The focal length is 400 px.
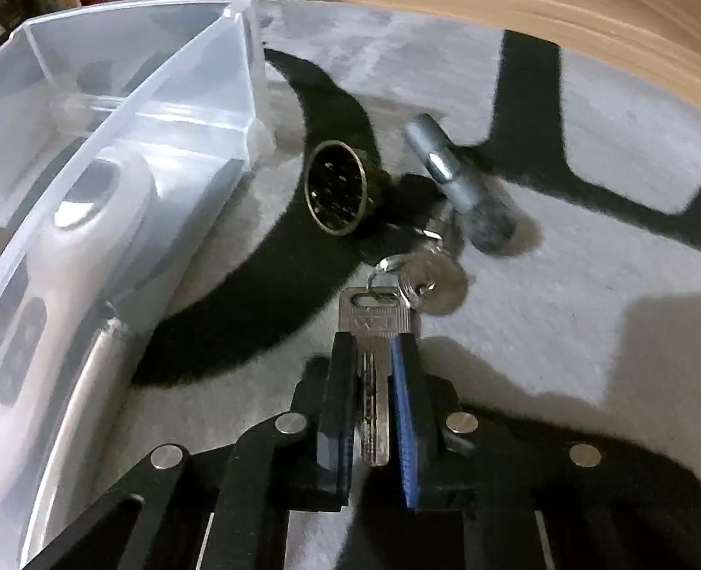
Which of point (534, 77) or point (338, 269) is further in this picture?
point (534, 77)

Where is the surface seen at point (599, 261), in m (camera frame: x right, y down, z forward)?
(0.105, -0.008, 0.144)

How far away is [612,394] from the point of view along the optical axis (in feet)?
0.39

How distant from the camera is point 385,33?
21.9cm

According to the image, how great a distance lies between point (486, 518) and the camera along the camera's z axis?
5.5 centimetres

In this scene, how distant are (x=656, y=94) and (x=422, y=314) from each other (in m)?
0.23

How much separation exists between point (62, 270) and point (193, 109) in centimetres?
10.0

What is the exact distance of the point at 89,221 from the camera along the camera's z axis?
110 mm

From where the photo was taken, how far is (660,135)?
17.3 cm

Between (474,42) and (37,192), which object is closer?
(37,192)

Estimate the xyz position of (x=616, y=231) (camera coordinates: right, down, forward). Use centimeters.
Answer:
(12.1, -2.2, 15.1)

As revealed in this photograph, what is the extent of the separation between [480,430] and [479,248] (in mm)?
85

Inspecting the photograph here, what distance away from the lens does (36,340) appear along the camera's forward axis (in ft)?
0.35

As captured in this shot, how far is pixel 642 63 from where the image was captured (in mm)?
220

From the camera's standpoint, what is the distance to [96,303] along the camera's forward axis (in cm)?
11.6

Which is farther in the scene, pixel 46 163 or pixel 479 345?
pixel 46 163

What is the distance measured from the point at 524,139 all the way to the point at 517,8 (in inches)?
6.07
